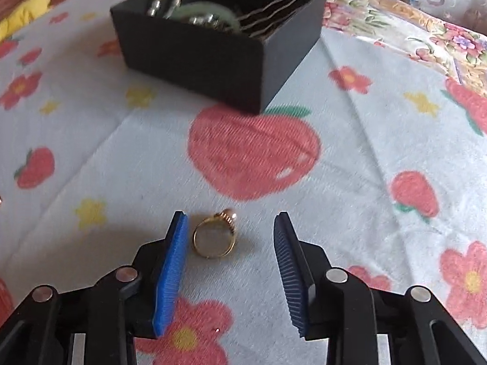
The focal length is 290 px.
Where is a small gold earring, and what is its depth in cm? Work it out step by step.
Pixel: (218, 227)
Edges: (214, 214), (214, 258)
Apparent size = 258 - 214 = 44 px
Physical size: about 2.1 cm
Depth = focal length * physical size / apparent size = 290 * 2.1 / 44 = 13.8 cm
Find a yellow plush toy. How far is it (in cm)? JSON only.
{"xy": [35, 6], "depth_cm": 48.6}
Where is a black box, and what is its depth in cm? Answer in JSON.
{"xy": [241, 71], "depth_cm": 16.1}
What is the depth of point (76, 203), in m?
0.144
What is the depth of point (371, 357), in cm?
4.5
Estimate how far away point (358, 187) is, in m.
0.149
